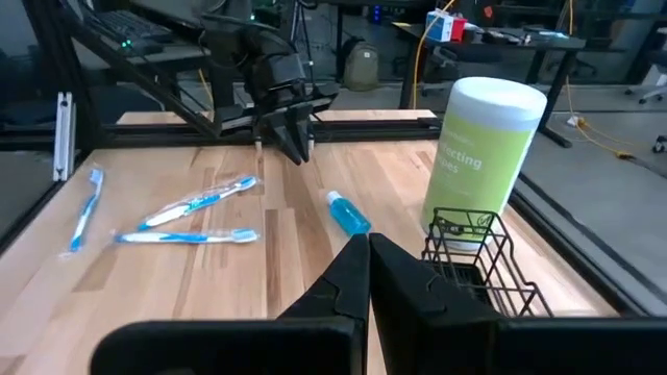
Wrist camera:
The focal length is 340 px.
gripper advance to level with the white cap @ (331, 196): 40 cm
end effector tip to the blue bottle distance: 38 cm
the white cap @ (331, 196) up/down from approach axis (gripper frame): down: 14 cm
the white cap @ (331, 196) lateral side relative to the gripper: left
